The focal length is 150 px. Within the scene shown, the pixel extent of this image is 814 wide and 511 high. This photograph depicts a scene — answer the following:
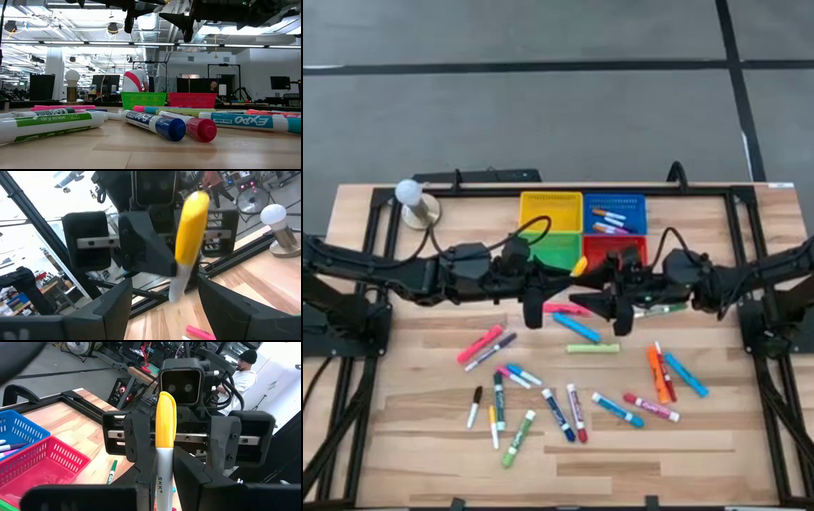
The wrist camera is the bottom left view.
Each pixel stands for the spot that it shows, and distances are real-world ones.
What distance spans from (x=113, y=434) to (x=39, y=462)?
27.7 cm

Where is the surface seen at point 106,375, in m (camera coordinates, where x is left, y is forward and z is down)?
(1.086, 3.708, -1.271)

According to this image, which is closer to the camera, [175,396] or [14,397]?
[175,396]

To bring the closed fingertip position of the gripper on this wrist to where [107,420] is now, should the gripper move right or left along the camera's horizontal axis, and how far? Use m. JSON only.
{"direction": "left", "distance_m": 0.063}

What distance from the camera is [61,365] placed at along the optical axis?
2.91 metres

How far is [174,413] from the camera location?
10.6 cm

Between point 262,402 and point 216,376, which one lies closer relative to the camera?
point 216,376

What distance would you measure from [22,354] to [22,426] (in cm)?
35.6

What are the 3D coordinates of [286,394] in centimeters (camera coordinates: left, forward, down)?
(-307.5, 342.7, -76.7)

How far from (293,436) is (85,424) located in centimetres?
276.6

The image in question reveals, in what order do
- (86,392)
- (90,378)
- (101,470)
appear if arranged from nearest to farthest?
(101,470) → (86,392) → (90,378)

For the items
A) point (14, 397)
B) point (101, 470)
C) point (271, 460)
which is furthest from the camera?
point (271, 460)

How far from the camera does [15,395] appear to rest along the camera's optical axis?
1.509 ft

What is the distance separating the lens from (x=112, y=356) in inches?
184.08

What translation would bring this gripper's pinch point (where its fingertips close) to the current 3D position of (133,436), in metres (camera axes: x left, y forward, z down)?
(0.028, 0.044, -0.010)

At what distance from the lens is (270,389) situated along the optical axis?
3.60 metres

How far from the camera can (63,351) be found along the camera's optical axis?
354.6 cm

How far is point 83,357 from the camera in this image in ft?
12.75

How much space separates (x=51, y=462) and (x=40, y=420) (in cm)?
16.5

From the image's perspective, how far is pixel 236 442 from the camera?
0.15 metres

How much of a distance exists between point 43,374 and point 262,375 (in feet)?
14.55

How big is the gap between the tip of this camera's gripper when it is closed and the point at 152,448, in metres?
0.01

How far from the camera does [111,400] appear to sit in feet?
8.06

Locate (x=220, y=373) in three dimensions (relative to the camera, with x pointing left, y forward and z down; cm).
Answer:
(-10.0, 21.9, -7.9)

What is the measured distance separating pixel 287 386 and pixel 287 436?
2.02m

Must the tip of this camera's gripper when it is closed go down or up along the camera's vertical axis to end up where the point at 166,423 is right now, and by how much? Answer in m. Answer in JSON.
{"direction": "up", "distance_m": 0.022}

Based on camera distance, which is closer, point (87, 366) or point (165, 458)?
point (165, 458)
